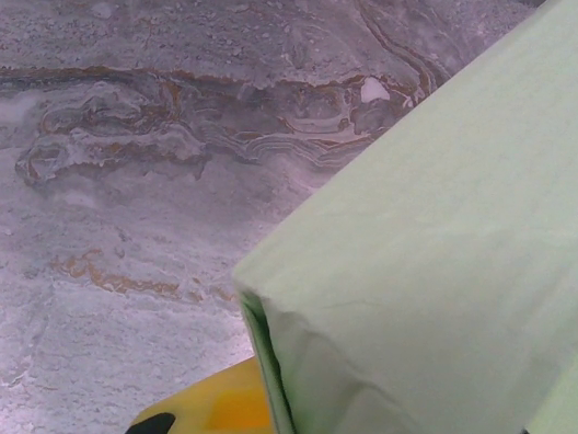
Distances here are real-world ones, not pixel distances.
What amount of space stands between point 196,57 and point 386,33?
13.5 centimetres

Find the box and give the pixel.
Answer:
(455, 273)

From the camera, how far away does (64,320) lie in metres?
0.25

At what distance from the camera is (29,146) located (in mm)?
254

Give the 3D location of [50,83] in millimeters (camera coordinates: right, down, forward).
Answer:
(-139, -78, 258)

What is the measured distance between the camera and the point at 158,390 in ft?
0.86

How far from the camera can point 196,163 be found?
27.2cm

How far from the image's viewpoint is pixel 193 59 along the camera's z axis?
0.27 metres

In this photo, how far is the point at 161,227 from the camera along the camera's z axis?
0.874 feet

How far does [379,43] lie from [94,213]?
0.22 metres

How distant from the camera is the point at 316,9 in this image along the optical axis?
29.2 centimetres

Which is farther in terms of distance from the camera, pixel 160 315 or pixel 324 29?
pixel 324 29

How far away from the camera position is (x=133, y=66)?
0.27 m

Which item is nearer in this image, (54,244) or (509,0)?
(54,244)

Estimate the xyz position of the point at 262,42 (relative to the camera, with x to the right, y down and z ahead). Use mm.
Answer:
(-18, -116, 283)

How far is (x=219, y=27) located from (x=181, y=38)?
0.084ft

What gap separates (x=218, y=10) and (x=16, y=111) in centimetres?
13.4
